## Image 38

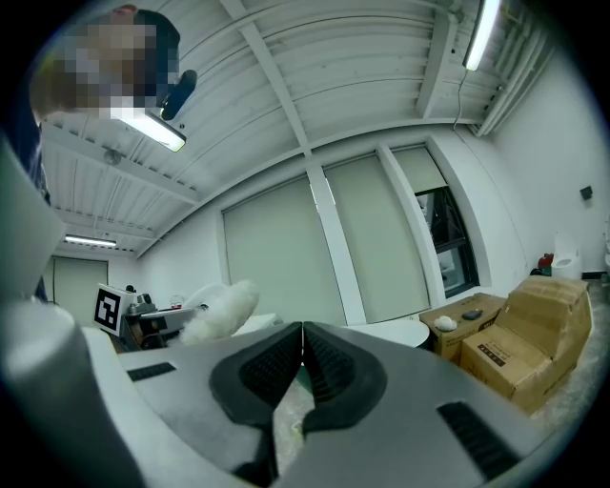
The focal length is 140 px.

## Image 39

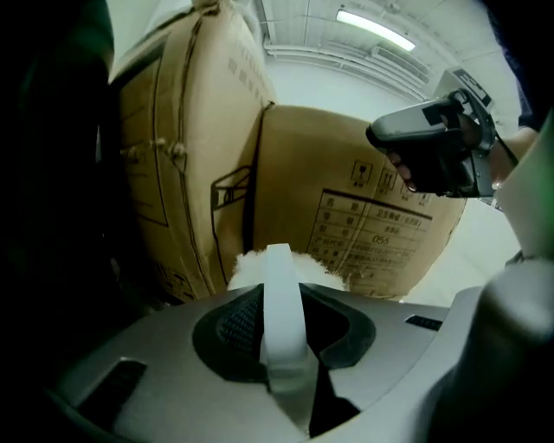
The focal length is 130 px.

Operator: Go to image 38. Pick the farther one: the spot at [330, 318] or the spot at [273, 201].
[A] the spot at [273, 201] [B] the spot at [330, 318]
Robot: A
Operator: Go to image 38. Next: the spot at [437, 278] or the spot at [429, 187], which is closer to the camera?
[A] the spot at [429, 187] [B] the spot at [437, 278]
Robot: B
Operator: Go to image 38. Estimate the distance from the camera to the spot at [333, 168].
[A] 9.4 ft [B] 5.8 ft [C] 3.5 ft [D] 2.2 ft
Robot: B
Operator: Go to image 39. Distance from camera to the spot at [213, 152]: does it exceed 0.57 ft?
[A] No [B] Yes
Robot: A
